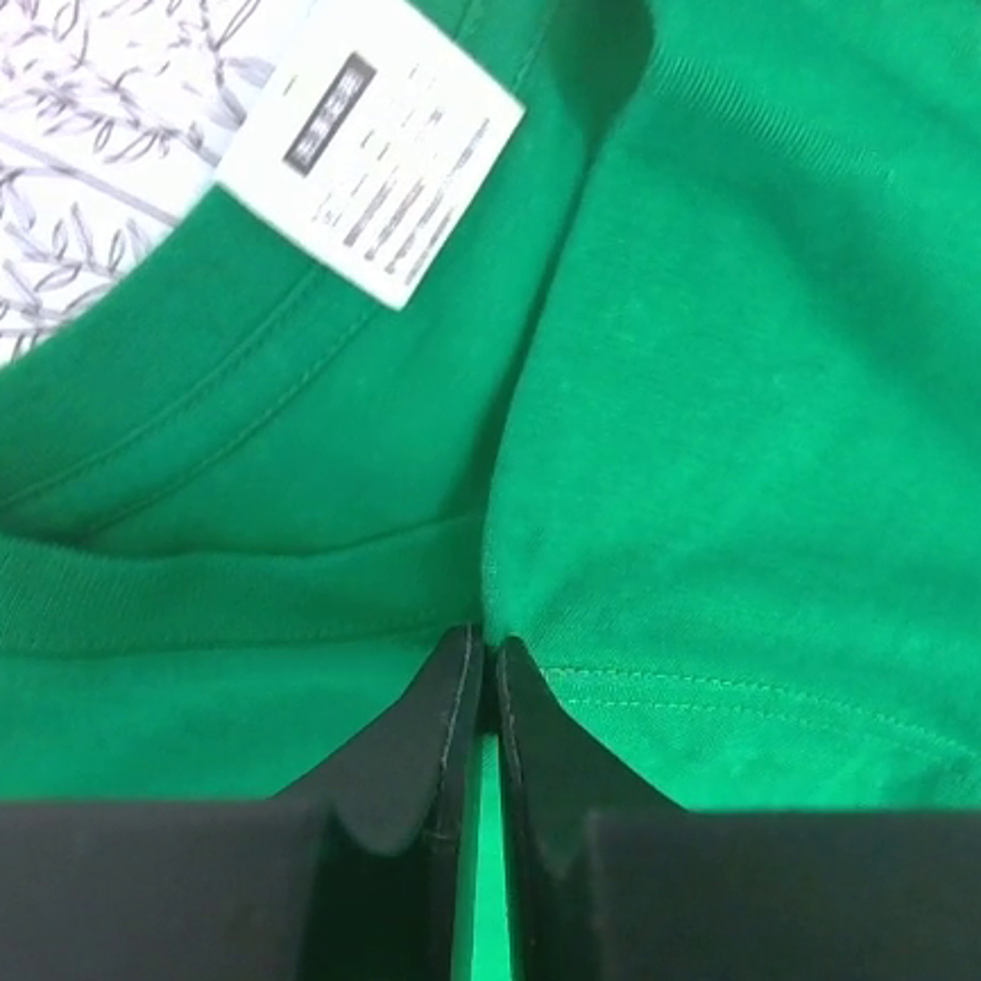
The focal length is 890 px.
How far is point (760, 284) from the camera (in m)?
0.135
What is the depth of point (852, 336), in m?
0.140
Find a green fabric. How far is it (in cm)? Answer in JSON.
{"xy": [794, 399], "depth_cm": 14.3}
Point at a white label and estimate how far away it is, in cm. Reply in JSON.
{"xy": [370, 141], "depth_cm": 11.1}
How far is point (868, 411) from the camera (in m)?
0.146
